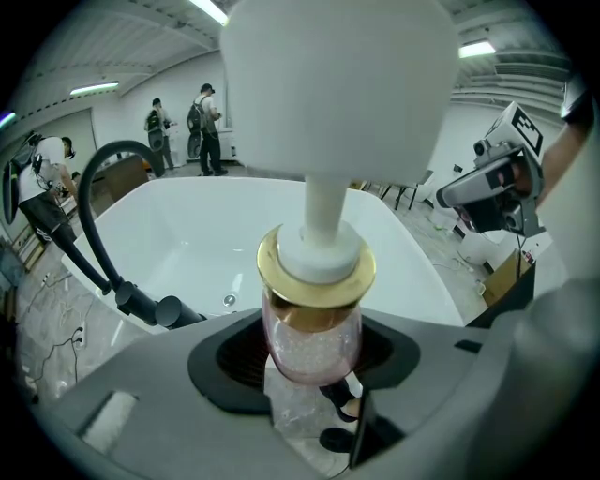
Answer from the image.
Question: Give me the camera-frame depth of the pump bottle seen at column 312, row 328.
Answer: 2.7in

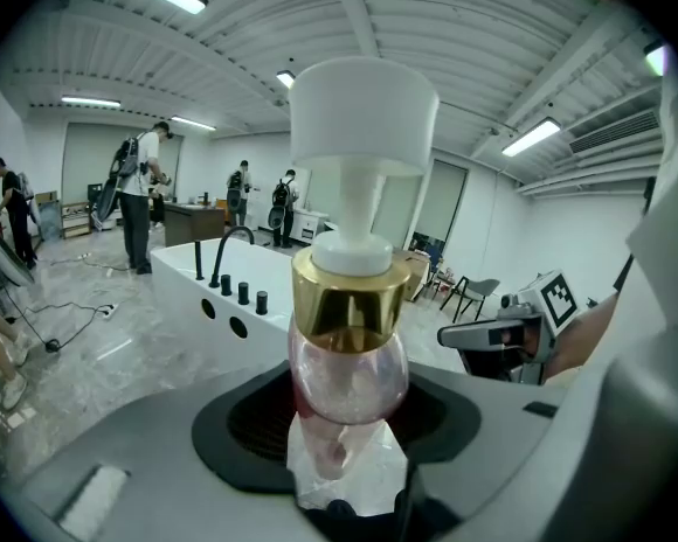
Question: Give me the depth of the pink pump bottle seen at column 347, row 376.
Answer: 2.8in

